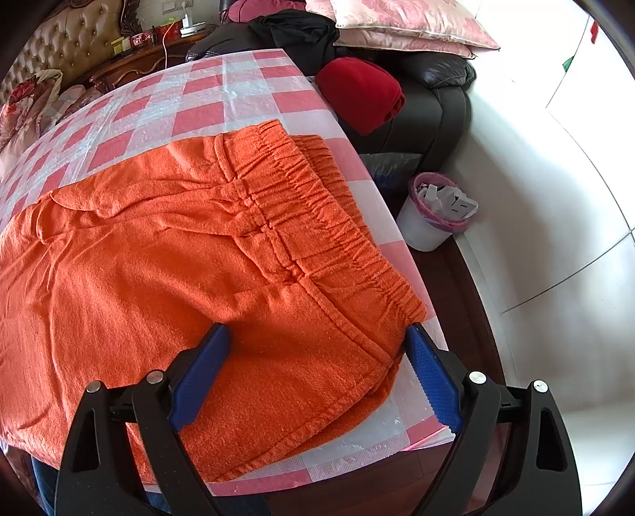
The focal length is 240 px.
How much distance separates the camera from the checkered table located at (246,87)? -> 236 mm
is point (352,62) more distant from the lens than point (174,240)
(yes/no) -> yes
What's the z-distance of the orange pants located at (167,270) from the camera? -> 109 mm
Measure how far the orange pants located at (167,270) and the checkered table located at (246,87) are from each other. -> 256 mm
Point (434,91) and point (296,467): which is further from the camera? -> point (434,91)
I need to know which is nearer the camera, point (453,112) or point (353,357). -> point (353,357)
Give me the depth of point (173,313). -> 103 mm
